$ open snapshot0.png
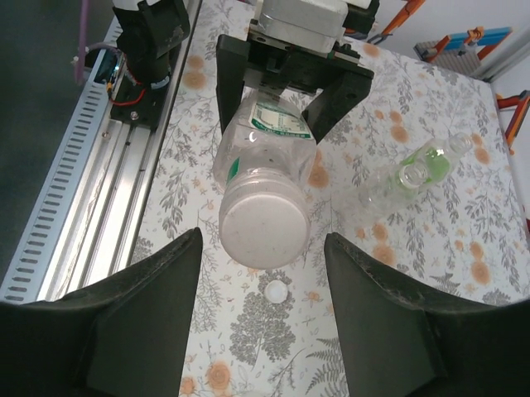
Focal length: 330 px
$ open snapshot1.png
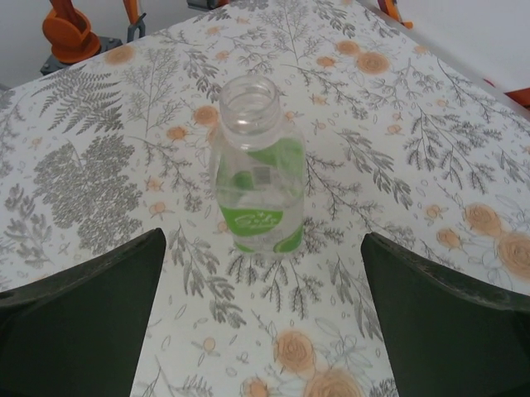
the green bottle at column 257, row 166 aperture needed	6 cm
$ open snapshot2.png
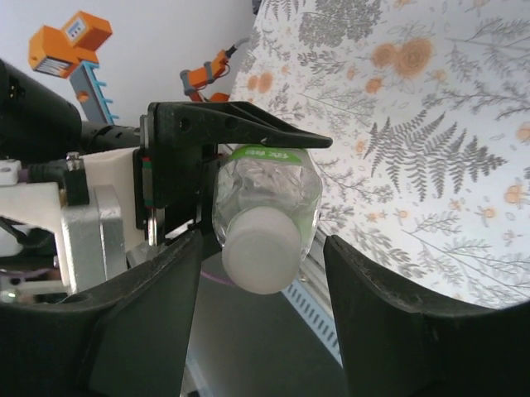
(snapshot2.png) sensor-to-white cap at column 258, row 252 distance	13 cm
